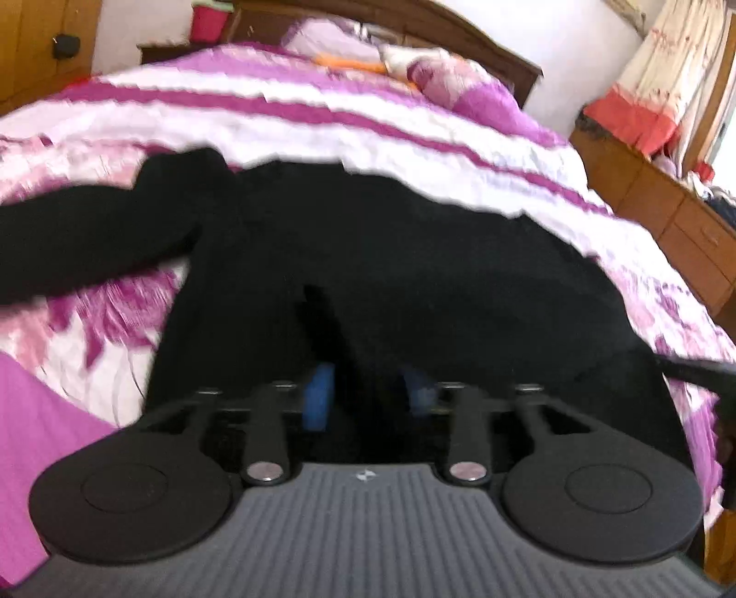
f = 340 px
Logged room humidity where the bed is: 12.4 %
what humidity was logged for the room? 12.4 %
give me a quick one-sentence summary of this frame A gripper is in front of a black long-sleeved garment laid on a bed with a colorful floral and striped cover, with wooden furniture and a curtain behind.
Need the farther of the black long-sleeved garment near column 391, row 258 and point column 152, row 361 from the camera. black long-sleeved garment near column 391, row 258
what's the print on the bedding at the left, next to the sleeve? Pink flowers on white
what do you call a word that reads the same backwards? A palindrome
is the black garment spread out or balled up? Spread out
